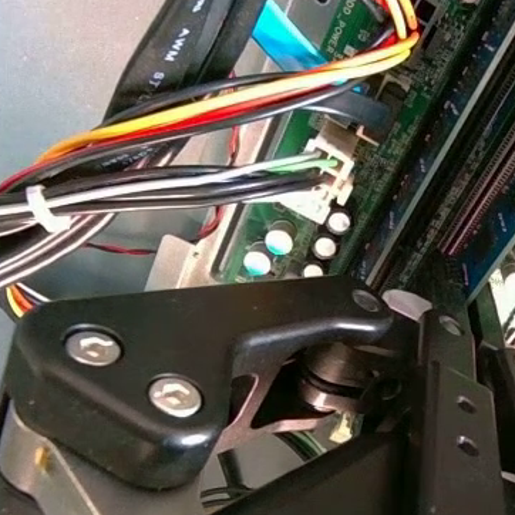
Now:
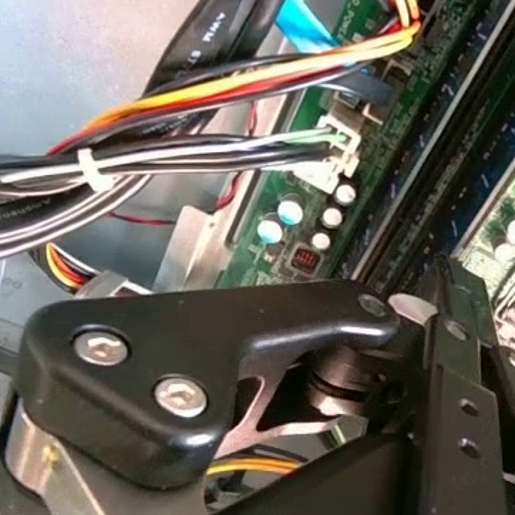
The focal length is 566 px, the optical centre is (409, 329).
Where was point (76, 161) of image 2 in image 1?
[25, 200]
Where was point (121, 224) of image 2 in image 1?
[98, 254]
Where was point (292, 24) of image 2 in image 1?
[272, 39]
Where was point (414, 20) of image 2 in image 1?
[412, 31]
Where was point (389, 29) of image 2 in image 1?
[383, 42]
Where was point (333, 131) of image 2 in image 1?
[323, 156]
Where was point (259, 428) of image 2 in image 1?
on the gripper
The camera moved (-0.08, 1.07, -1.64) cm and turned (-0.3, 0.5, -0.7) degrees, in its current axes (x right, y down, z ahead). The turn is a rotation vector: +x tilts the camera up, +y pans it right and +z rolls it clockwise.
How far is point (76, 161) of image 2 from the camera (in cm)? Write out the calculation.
In image 1: (25, 200)
Lens distortion: too large to triangulate
Depth ~ 12.0 cm
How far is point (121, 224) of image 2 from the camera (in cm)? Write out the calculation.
In image 1: (98, 254)
Lens distortion: small
Without the rotation = (98, 254) rotated by (0.3, -0.5, 0.7) degrees = (92, 247)
Shift in x = 92 - 121 = -29 px
Pixels from centre = 92 - 409 = -317 px
Depth = (focal length * move right - pixels from centre * move ahead) / shift = (566 * (-0.08) - (-317) * (-1.64)) / (-29) = (-45.28 - 519.88) / (-29) = -565.16 / (-29) = 19.5 cm
